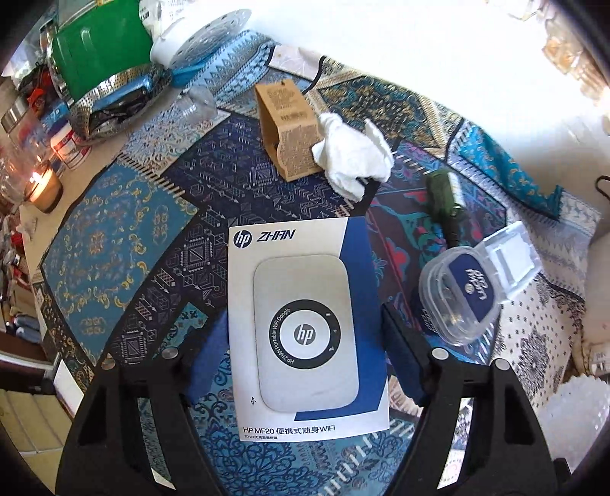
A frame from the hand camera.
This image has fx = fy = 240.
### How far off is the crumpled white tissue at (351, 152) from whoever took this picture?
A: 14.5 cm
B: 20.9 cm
B

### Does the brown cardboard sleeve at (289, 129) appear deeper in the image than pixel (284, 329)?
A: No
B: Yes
B

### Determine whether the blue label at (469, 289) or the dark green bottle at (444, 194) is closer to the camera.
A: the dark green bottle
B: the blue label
B

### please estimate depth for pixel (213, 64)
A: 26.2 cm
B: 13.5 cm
A

